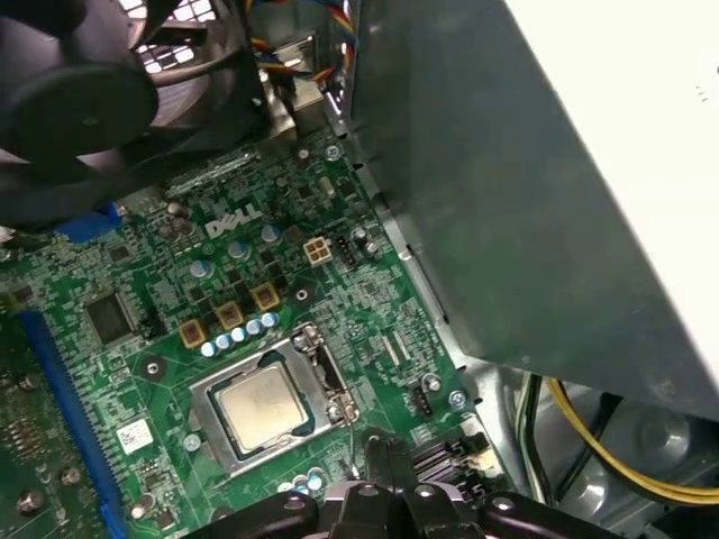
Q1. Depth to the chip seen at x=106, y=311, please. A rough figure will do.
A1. approx. 20 centimetres

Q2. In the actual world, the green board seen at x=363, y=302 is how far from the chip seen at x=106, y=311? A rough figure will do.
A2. approx. 12 centimetres

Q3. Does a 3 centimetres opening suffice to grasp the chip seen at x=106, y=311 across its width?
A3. yes

